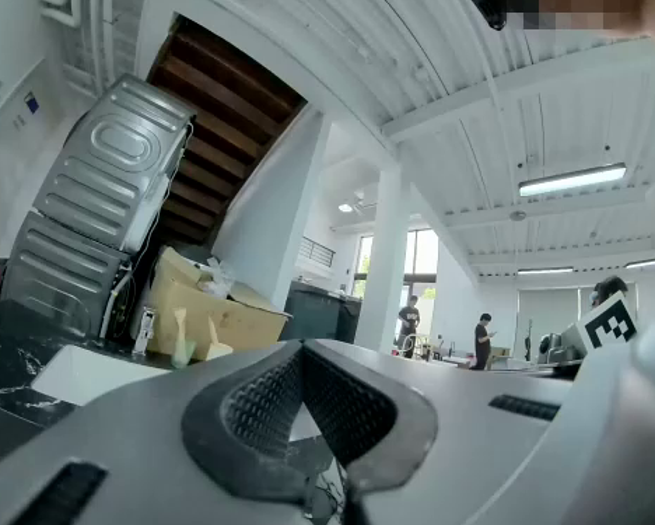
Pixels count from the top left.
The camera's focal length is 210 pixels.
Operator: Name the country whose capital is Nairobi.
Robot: Nairobi is the capital of Kenya.
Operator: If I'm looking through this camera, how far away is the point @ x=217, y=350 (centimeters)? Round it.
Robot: About 66 cm.
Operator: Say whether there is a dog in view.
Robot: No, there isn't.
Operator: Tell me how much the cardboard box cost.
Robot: I can't tell the box's price from the photo.
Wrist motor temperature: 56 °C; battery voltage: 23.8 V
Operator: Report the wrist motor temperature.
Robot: The wrist motor temperature is 56 °C.
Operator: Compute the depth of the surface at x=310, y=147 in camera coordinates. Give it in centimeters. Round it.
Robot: About 149 cm.
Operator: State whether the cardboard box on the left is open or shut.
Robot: It's open.
